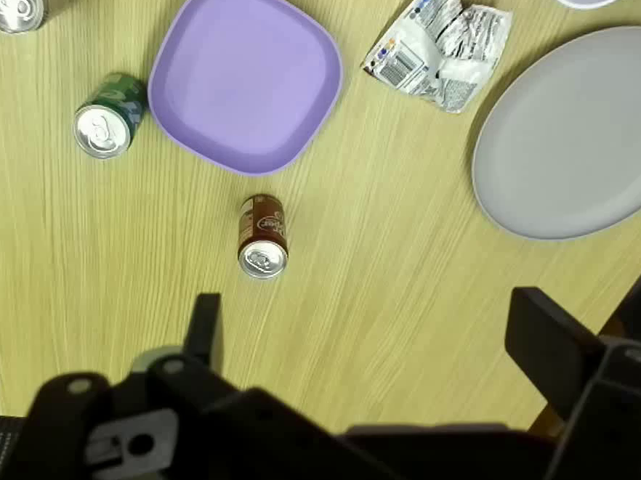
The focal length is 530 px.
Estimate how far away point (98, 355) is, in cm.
81.7
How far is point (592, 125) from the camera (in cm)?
59.8
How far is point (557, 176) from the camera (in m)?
0.633
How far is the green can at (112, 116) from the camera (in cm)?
47.5
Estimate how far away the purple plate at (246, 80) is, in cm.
54.8
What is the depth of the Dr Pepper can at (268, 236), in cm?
61.1
